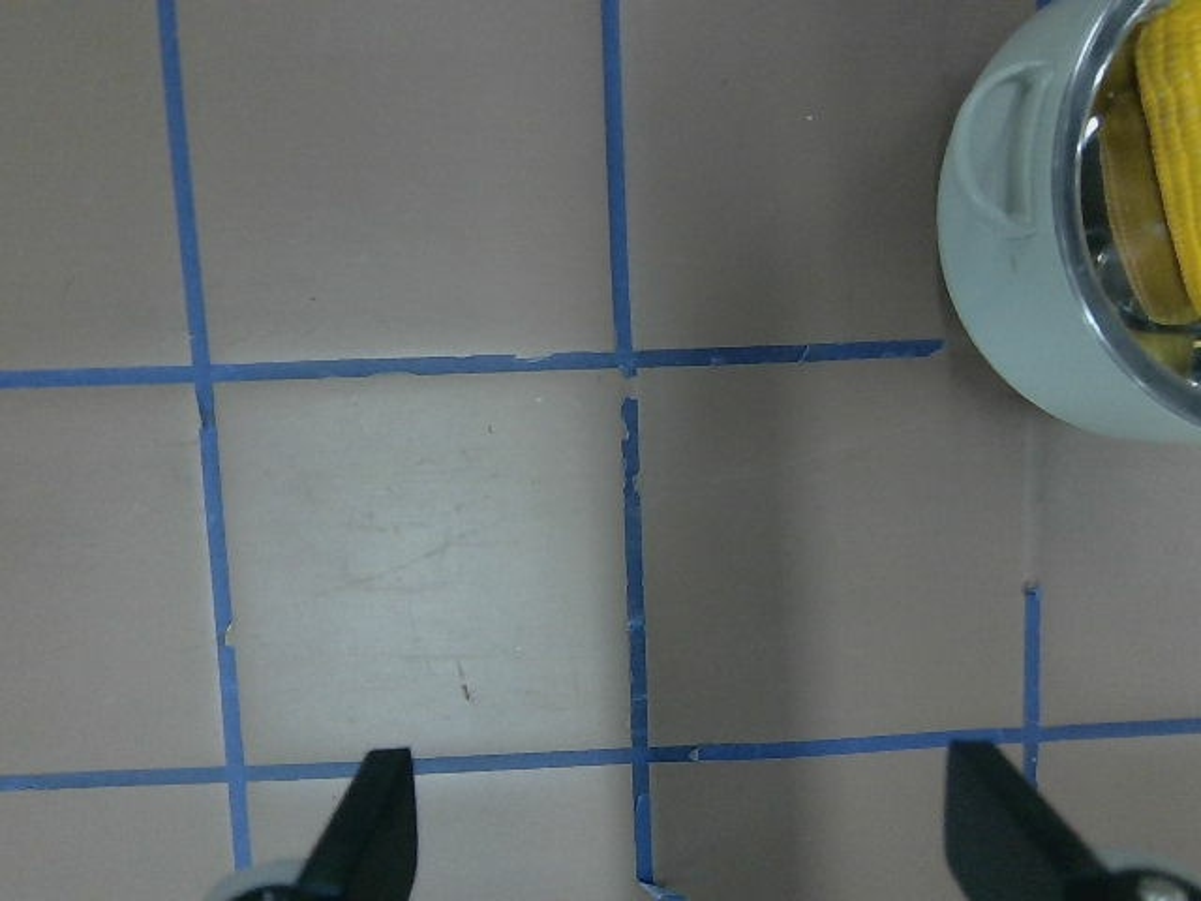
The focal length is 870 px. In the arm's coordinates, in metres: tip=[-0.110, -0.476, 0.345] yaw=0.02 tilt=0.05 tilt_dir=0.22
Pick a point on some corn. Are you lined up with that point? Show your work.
Corn: pixel (1170, 38)
Where the gripper would land: (599, 495)
Gap right in the image ≈ 0.273 m
Gap up in the image ≈ 0.230 m
Image right, in the arm's axes = (cos(yaw), sin(yaw)) = (cos(0.02), sin(0.02)) = (1.000, 0.020)
Image up, in the arm's axes = (-sin(yaw), cos(yaw)) = (-0.020, 1.000)
Move = gap right * image right + gap up * image up = 0.273 * (1.000, 0.020) + 0.230 * (-0.020, 1.000) = (0.268, 0.235) m
New position = tip + move = (-0.110, -0.476) + (0.268, 0.235) = (0.158, -0.241) m
Distance to move = sqrt(0.268^2 + 0.235^2) = 0.356 m
Lined up (within 0.02 m)? 0.356 >= 0.02, so no
